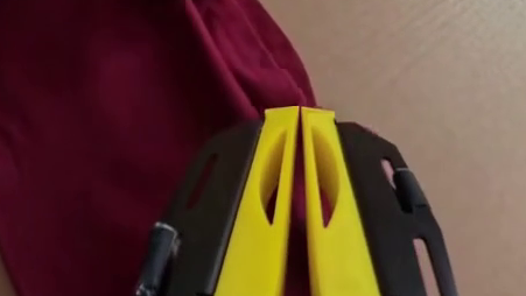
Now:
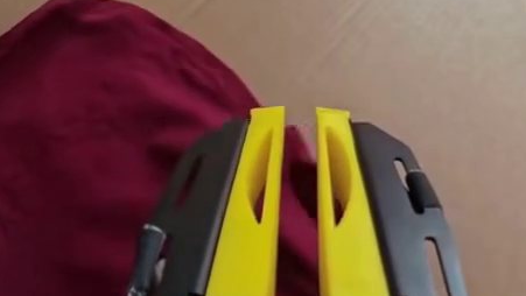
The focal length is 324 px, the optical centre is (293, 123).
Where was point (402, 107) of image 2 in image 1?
[480, 137]
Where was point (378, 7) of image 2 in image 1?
[479, 14]
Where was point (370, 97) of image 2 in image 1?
[450, 118]
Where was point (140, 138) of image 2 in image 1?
[192, 95]
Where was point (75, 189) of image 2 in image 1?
[105, 135]
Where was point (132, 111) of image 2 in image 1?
[187, 60]
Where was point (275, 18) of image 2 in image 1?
out of view
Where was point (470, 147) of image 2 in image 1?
out of view
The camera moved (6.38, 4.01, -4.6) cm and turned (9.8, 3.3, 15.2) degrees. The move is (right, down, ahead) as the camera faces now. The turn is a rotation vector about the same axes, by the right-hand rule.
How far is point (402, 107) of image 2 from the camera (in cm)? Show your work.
In image 1: (480, 137)
Lens distortion: too large to triangulate
Estimated depth: about 40.0 cm
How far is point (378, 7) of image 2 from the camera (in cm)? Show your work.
In image 1: (479, 14)
Lens distortion: too large to triangulate
Estimated depth: about 48.3 cm
